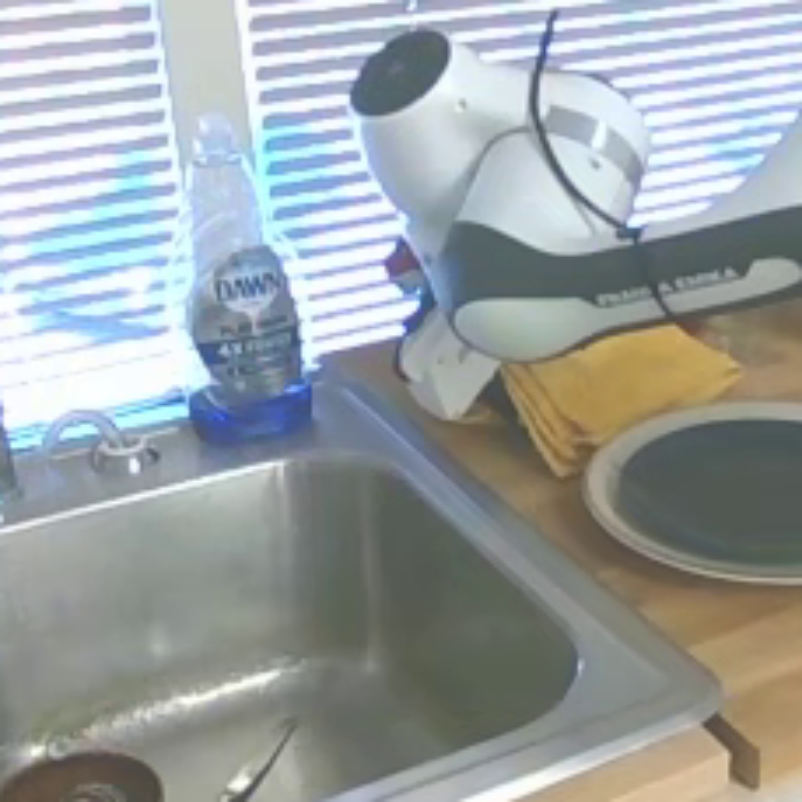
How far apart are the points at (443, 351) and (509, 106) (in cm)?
19.7
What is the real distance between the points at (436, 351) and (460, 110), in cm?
18.8
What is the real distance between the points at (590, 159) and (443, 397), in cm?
23.4
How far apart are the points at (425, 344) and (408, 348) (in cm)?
1.2
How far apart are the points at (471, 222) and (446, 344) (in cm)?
16.6
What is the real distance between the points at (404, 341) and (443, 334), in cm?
2.6
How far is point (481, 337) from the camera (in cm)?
78.8
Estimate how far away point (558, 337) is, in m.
0.78
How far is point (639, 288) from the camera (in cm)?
73.0
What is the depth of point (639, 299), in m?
0.74
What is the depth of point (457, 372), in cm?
96.1
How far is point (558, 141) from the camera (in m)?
0.79
